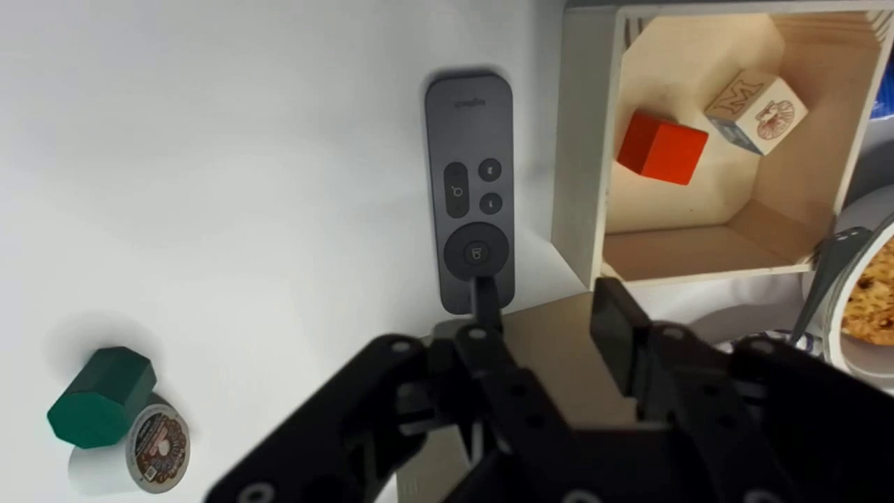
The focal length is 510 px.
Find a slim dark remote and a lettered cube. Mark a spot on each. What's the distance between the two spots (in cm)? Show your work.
Slim dark remote: pixel (470, 140), depth ≈ 26.9 cm
Lettered cube: pixel (758, 111), depth ≈ 25.8 cm
Gap across the image ≈ 14.5 cm
Depth gap = 26.9 - 25.8 = 1.1 cm
Total distance = √(gap across the image² + depth gap²) = √(14.5² + 1.1²) = 14.5 cm
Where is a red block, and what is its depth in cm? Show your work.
Position in the image: (663, 148)
Edge pixels: (623, 137), (697, 162)
Apparent span = √((697 - 623)² + (162 - 137)²) = 78 px
Actual span ≈ 3.9 cm
Distance from the camera = focal length × actual span / apparent span = 510 × 3.9 / 78 = 25.5 cm
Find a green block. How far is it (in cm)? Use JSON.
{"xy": [105, 396], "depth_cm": 26.5}
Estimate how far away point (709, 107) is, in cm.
28.2
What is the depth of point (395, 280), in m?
0.306
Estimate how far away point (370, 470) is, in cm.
10.0
